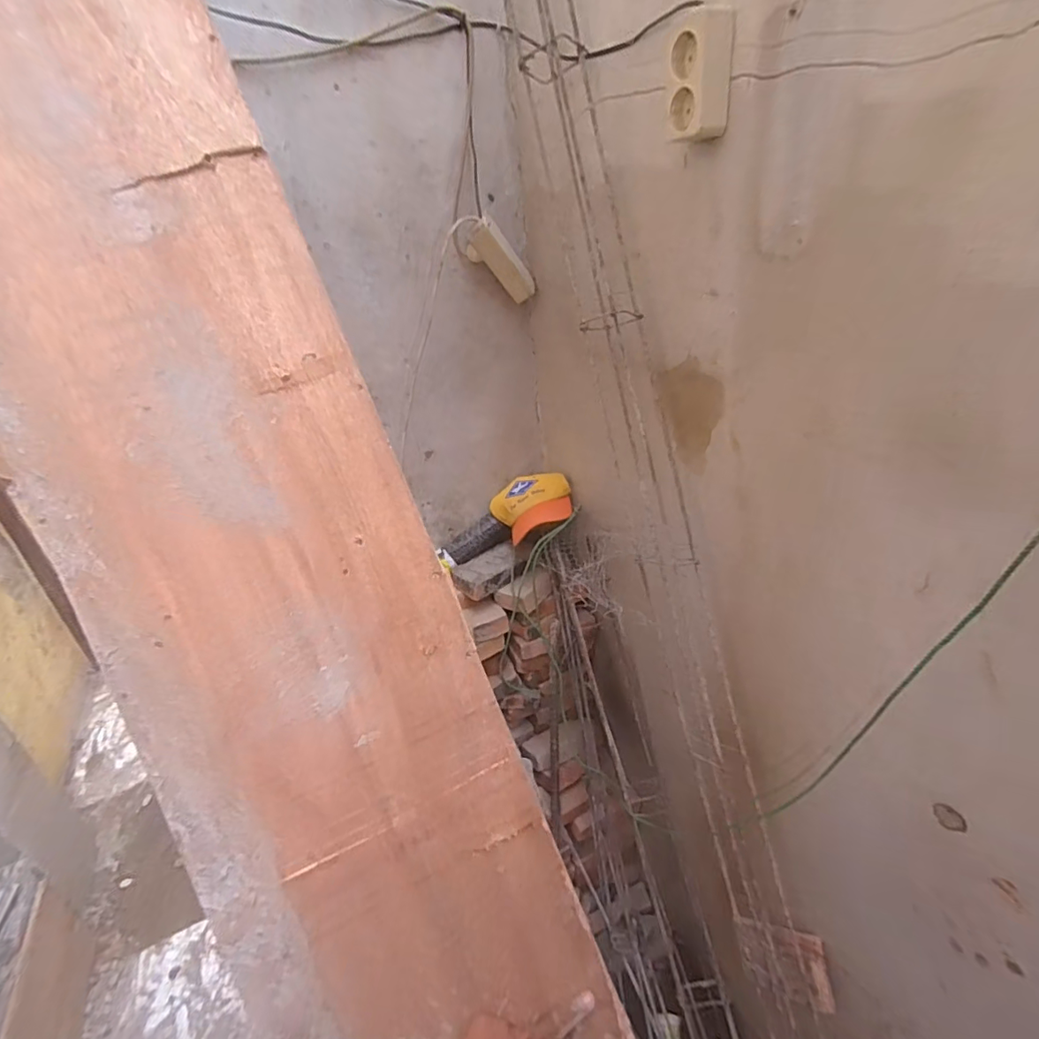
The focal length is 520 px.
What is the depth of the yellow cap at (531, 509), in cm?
111.6
